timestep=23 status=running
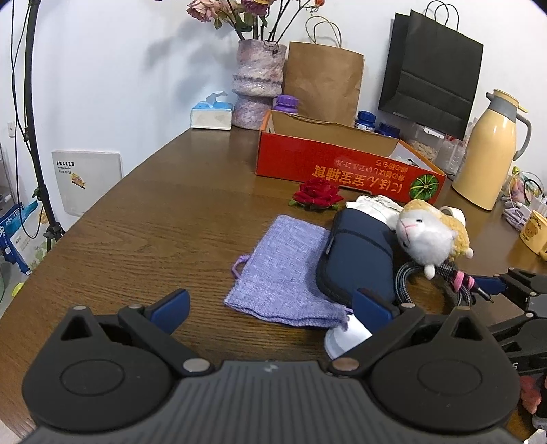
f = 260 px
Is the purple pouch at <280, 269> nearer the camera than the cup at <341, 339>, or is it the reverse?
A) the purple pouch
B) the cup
B
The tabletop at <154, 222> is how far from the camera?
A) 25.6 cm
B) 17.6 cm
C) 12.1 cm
A
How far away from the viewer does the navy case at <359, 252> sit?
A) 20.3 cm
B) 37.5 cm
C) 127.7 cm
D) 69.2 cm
A
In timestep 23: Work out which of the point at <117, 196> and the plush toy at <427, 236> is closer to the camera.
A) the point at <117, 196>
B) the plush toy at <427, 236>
B
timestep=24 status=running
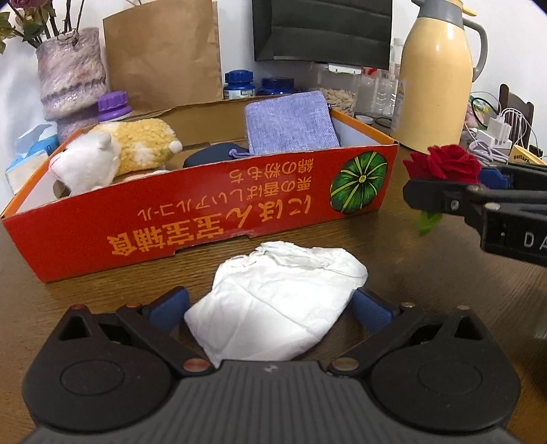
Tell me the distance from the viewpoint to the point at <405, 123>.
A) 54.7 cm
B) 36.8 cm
B
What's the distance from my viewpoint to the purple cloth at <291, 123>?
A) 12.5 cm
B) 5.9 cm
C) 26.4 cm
C
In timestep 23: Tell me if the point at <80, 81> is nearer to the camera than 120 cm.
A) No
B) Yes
B
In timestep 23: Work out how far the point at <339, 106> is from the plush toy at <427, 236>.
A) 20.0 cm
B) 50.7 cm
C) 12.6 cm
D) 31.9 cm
B
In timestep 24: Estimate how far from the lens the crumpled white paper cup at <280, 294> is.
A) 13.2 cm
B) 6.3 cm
A
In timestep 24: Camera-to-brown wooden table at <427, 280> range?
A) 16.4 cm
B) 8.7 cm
A
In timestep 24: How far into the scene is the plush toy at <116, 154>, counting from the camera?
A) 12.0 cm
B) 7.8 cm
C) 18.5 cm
C
